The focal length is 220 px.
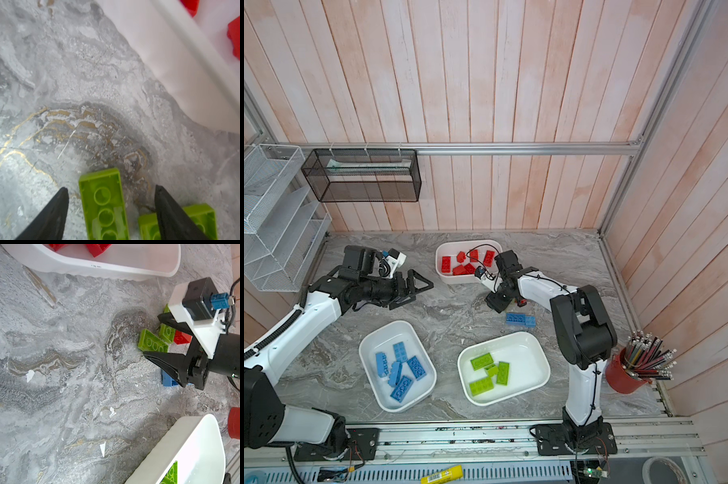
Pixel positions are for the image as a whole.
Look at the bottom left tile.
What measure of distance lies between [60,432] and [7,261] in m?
0.178

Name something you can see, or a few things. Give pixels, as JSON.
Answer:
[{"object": "small red lego", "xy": [182, 337]}]

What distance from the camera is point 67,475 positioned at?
0.894ft

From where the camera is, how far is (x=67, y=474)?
27.2 centimetres

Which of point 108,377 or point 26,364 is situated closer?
point 26,364

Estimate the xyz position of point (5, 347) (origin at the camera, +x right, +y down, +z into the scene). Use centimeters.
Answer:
(-10.9, -1.4, 24.4)

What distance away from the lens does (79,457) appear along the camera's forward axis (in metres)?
0.284

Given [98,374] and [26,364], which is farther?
[98,374]

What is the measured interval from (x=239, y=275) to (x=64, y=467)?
73.9cm

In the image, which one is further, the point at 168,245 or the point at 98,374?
the point at 168,245

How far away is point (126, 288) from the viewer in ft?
1.148

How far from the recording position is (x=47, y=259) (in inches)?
8.50

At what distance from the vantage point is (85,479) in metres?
0.287

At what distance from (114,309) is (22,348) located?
0.445ft

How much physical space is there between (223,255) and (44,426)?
24.59 inches

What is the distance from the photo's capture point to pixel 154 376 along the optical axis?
1.248 ft

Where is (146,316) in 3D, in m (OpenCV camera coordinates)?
(0.048, -0.075, 0.374)

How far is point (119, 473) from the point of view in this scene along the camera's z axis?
0.322 m
